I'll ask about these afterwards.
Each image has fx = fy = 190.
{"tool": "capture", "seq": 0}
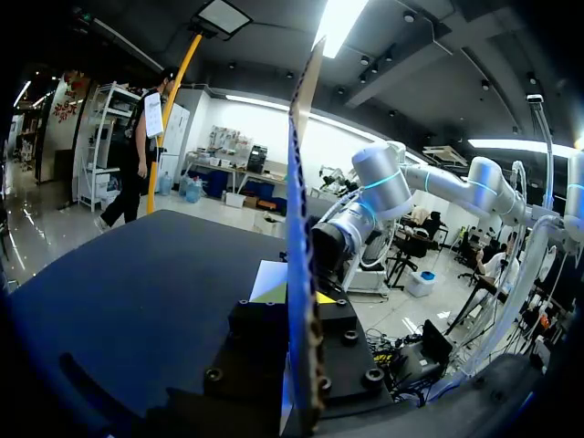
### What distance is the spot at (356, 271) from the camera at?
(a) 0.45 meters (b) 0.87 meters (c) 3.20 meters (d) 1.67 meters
d

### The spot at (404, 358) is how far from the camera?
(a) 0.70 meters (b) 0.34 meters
a

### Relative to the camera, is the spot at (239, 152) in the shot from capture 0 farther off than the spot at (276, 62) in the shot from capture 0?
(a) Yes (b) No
a

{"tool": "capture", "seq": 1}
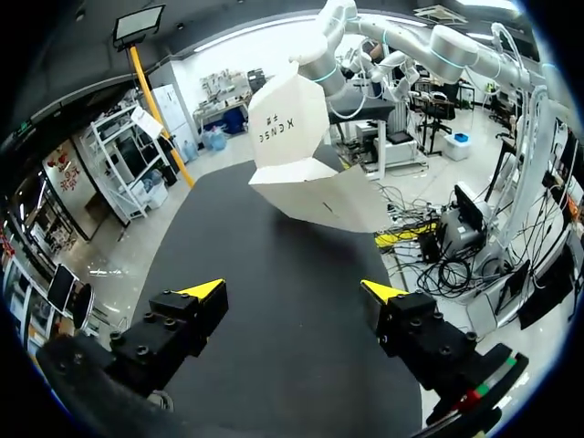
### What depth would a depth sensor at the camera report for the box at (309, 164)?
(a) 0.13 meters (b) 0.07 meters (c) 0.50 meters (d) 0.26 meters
d

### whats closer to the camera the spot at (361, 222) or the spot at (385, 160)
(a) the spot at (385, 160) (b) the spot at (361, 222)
b

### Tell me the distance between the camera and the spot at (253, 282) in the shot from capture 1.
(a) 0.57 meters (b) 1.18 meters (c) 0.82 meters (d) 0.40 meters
d

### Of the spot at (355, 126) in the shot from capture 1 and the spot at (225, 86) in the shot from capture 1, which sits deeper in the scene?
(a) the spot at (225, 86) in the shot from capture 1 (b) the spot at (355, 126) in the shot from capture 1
a

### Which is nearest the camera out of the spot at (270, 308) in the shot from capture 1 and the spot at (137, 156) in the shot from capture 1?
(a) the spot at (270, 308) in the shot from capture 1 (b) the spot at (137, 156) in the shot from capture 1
a

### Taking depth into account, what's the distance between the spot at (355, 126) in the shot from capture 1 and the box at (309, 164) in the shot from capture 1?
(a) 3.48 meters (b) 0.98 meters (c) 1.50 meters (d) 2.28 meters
d

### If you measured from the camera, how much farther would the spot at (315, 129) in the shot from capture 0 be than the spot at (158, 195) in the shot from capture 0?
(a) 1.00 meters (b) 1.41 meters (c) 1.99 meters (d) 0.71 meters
b

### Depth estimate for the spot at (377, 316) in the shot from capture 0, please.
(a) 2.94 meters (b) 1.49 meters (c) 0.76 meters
b

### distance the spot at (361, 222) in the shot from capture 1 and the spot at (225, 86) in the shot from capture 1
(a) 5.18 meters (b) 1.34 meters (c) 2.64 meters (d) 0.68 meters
a

